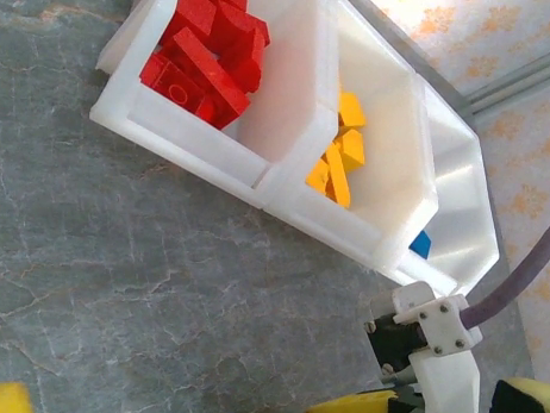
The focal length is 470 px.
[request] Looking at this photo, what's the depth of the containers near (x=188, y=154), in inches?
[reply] 10.4 in.
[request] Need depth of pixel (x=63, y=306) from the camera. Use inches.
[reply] 8.6 in.
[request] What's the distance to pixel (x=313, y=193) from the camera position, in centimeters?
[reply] 31.5 cm.
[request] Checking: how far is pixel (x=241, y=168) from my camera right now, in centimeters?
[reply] 28.4 cm.
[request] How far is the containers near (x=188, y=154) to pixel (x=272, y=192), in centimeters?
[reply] 6.1 cm.
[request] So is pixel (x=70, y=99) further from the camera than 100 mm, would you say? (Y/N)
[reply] Y.
